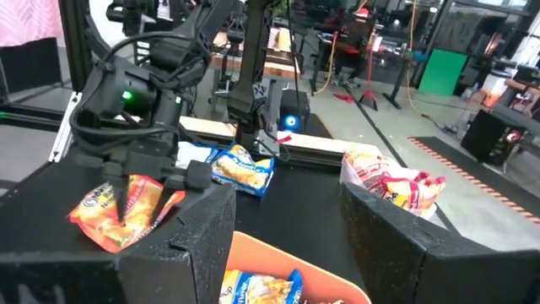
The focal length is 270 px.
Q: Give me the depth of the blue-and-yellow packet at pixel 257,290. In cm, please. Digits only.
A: 32.5
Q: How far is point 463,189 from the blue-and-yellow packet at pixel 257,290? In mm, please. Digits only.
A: 2675
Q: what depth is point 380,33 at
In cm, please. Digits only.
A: 427.9
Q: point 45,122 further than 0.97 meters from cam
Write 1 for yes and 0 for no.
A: 0
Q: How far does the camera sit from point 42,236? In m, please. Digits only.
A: 0.387
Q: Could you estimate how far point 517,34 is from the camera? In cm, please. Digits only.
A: 402.6
